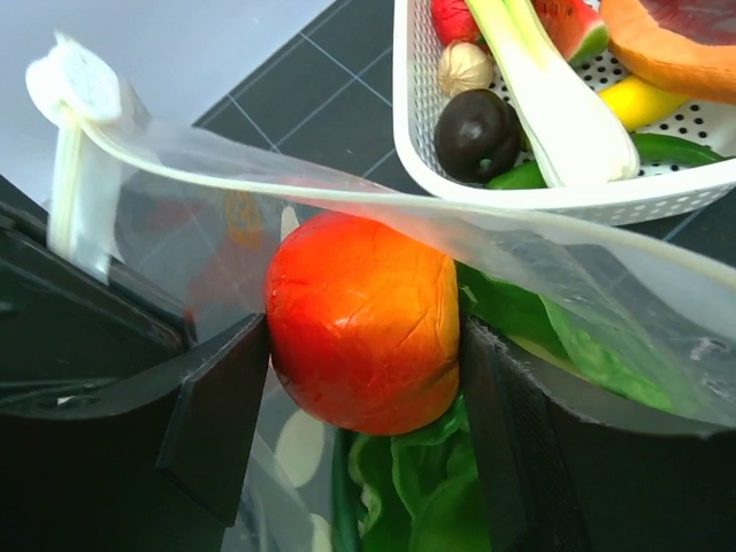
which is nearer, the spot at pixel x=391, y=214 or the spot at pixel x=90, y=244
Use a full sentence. Of the spot at pixel x=391, y=214 and the spot at pixel x=90, y=244, the camera is closer to the spot at pixel x=90, y=244.
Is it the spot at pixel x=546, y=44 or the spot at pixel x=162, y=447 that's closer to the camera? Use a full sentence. Comparing how far the spot at pixel x=546, y=44 and the spot at pixel x=162, y=447 are from the camera, the nearer is the spot at pixel x=162, y=447.
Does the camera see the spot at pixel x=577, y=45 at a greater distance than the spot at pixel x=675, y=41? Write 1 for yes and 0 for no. 1
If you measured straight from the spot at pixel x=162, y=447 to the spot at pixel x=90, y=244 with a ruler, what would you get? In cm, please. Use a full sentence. A string stretched from the spot at pixel x=162, y=447 to the spot at pixel x=90, y=244 would measure 5.0 cm.
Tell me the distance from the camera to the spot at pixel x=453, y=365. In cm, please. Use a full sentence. The z-distance from the camera to the spot at pixel x=453, y=365 is 13.3 cm.
